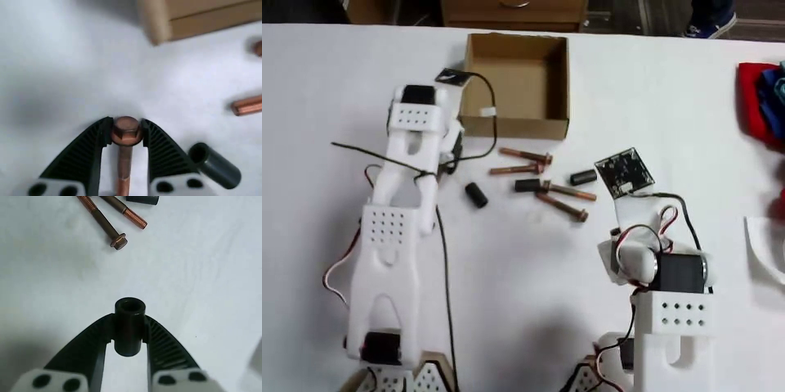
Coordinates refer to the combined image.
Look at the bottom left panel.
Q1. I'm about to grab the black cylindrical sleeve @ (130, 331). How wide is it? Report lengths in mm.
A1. Looks like 21 millimeters.

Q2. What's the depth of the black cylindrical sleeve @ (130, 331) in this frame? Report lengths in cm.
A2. I'd say 12.3 centimeters.

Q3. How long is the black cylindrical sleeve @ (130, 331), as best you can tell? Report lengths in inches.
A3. I make the black cylindrical sleeve @ (130, 331) about 1.7 inches.

